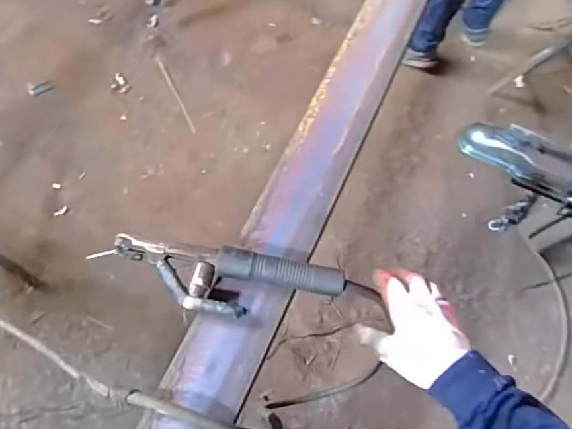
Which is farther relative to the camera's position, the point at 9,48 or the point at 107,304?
the point at 9,48

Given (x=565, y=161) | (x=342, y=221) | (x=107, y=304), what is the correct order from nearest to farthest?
(x=565, y=161)
(x=107, y=304)
(x=342, y=221)

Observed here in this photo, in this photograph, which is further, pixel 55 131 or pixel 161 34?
pixel 161 34

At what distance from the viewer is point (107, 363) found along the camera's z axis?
4.500ft

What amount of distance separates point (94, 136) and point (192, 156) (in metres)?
0.337

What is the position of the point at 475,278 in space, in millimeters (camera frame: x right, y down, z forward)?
(563, 190, 1518)

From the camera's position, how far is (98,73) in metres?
1.772

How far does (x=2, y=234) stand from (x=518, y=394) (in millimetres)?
1462

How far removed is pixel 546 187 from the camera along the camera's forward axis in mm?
1066

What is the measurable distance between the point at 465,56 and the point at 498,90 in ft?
0.674

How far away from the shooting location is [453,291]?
1.519m

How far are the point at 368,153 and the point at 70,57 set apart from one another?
112.8cm

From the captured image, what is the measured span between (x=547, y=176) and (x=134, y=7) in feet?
5.593

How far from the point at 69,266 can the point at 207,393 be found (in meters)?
1.025

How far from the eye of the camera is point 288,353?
4.607ft

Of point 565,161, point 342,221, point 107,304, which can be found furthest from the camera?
point 342,221

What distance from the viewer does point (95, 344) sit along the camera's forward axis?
1.386 meters

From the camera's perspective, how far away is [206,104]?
175.6 centimetres

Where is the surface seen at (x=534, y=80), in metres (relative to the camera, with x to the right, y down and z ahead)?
(0.975, -0.526, 1.991)

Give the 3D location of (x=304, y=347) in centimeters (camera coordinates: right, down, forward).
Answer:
(5.1, 37.4, 142.6)

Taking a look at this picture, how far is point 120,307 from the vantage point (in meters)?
1.413

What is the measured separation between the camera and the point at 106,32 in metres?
1.834

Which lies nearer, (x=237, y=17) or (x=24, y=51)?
(x=24, y=51)
